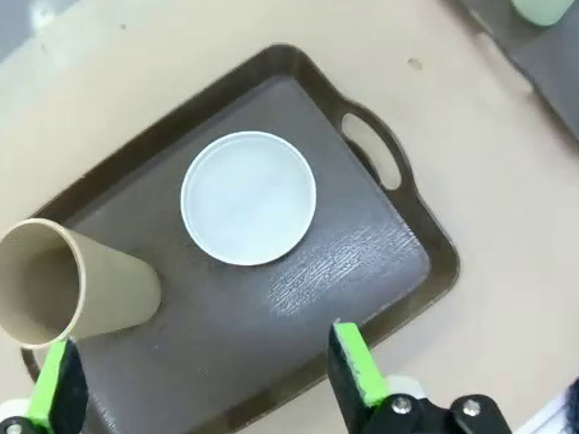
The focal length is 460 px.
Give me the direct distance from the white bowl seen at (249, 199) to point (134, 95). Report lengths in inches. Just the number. 7.0
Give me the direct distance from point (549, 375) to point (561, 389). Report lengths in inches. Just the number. 0.9
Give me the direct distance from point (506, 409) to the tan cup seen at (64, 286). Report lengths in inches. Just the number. 16.6
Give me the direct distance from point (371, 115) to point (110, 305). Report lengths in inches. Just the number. 10.5
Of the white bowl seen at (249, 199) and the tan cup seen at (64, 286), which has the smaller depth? tan cup
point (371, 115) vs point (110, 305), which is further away point (371, 115)
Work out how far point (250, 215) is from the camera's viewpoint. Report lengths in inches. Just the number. 16.4
